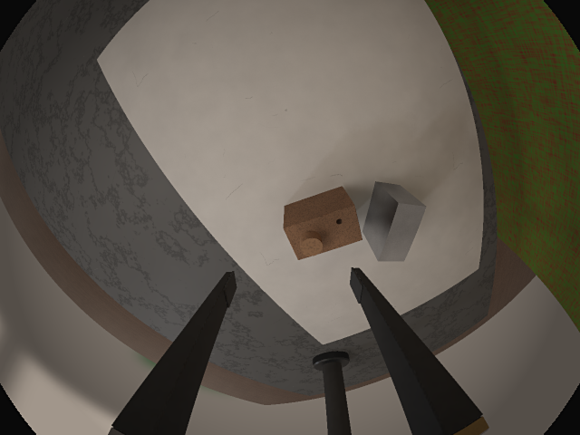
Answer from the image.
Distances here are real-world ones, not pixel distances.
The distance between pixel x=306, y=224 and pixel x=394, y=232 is 0.084 m.
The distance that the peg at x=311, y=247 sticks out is 0.012 m.
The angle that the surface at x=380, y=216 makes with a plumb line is 0°.
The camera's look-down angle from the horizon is 62°.
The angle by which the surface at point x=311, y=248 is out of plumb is 90°.
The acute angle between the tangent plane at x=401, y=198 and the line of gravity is 0°.
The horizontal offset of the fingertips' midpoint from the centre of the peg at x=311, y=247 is 0.023 m.
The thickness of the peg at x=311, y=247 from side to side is 0.020 m.
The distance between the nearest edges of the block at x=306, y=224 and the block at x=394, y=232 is 0.020 m.
